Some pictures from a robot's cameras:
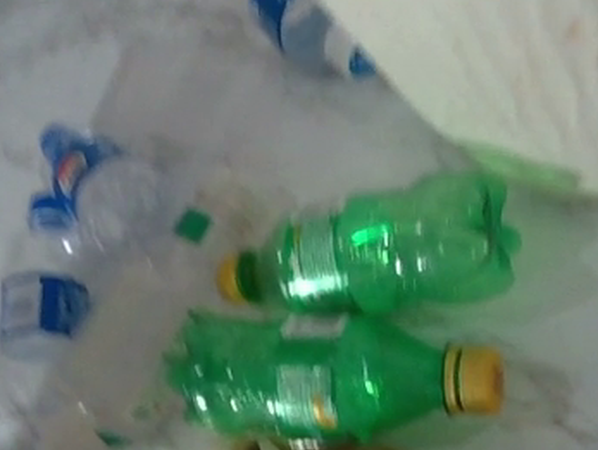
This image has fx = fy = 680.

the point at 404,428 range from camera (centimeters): 32.7
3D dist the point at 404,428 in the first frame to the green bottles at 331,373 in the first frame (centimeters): 6.0
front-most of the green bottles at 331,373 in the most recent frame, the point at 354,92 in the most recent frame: green bottles at 331,373 in the most recent frame
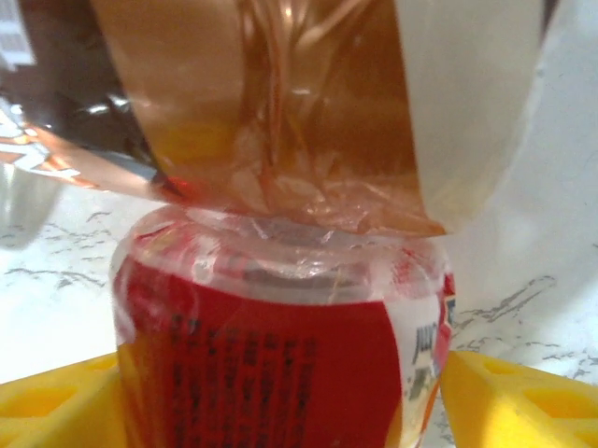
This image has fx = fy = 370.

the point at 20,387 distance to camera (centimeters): 6.9
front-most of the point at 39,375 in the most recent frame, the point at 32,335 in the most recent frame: point at 39,375 in the most recent frame
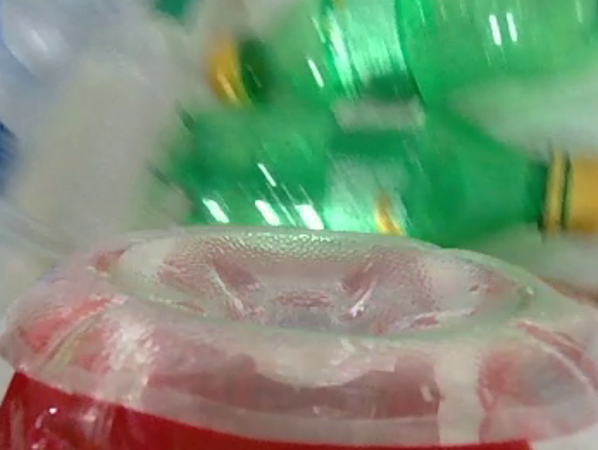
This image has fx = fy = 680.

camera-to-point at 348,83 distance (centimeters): 26.4
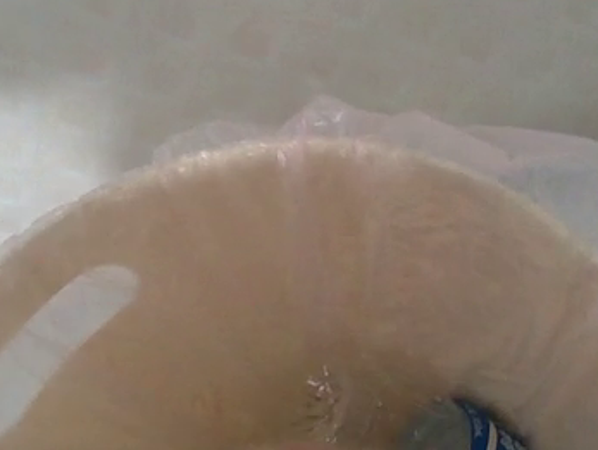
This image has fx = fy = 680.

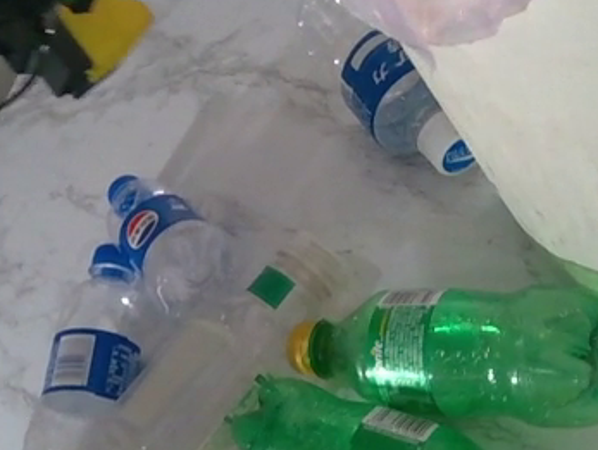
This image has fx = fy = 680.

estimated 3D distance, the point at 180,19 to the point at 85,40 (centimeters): 28.6
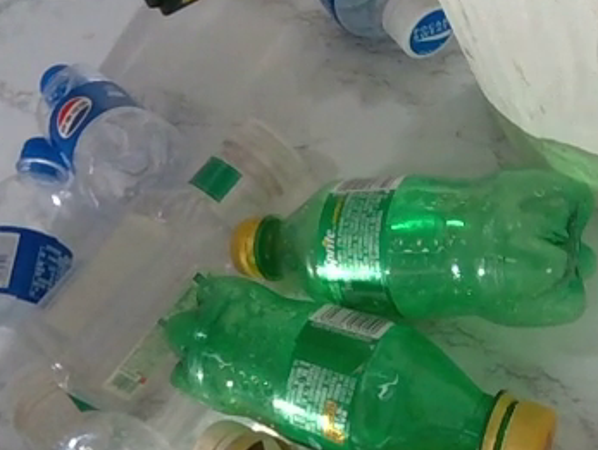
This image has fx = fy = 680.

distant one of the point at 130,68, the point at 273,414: point at 130,68
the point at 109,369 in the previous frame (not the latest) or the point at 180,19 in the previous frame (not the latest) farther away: point at 180,19 in the previous frame (not the latest)
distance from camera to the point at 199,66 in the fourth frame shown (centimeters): 43.1
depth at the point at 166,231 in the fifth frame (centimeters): 41.2
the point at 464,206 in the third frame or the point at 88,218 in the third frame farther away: point at 88,218 in the third frame
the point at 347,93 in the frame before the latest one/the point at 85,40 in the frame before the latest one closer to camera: point at 85,40 in the frame before the latest one
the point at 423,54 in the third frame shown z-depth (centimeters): 25.2
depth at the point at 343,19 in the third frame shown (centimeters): 25.7
